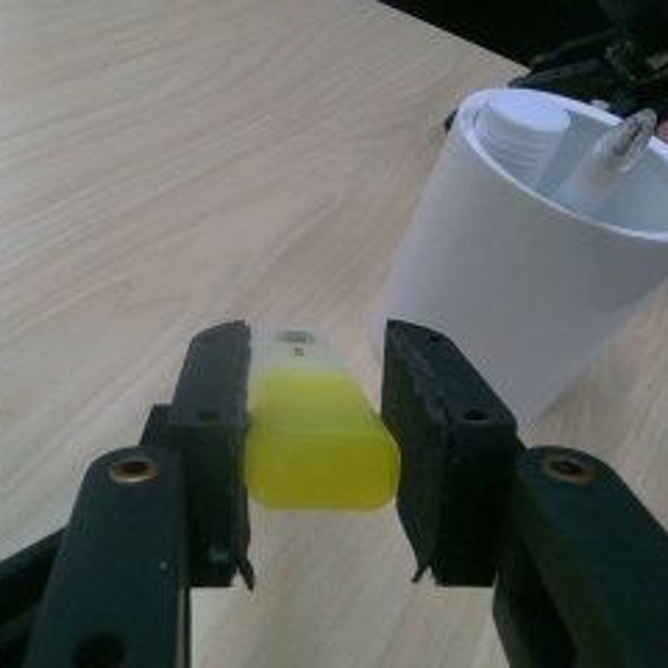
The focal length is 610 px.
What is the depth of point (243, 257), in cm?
27.3
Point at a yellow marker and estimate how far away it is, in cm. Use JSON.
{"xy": [321, 449], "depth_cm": 8.6}
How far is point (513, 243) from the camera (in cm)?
17.8
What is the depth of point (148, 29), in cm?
41.6
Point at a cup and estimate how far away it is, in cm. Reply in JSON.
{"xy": [521, 276], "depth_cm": 18.2}
